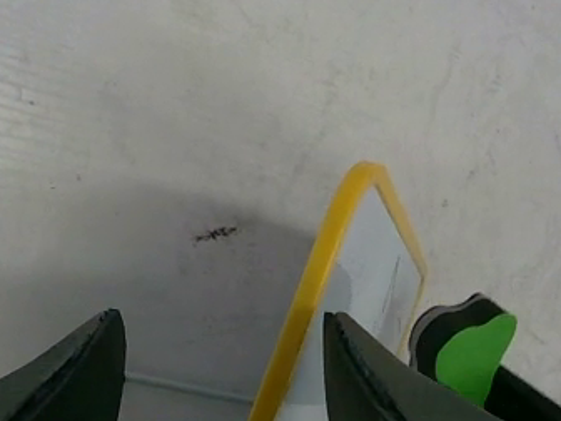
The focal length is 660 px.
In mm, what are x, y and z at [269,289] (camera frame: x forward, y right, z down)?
(328, -6, 40)

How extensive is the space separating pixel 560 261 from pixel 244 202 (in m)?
0.252

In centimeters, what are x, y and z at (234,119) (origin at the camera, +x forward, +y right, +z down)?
(31.0, -2.2, -4.2)

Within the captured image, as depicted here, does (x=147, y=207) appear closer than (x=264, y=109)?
Yes

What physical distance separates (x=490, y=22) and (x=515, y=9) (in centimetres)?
2.4

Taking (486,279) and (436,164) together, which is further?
(486,279)

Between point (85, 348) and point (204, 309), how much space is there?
197 millimetres

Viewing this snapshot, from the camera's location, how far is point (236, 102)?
31.0cm

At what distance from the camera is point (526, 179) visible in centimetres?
42.7

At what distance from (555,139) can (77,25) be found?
0.313m

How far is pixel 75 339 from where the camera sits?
11.8cm

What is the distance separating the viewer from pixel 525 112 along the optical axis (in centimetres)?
42.0

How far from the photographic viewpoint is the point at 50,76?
26.3 centimetres

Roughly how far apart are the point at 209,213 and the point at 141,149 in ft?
0.145

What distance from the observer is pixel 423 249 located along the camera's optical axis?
1.258 ft

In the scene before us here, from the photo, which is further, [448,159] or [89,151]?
[448,159]

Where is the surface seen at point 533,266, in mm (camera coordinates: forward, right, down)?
(440, 166, 37)

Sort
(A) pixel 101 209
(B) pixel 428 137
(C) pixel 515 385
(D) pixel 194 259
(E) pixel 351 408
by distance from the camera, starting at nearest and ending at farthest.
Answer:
1. (E) pixel 351 408
2. (C) pixel 515 385
3. (A) pixel 101 209
4. (D) pixel 194 259
5. (B) pixel 428 137

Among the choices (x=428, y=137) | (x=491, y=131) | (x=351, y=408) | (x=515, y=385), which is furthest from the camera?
(x=491, y=131)

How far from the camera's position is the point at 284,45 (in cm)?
32.2

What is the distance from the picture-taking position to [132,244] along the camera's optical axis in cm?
28.8

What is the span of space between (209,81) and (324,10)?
0.074 metres

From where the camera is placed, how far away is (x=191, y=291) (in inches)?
12.01
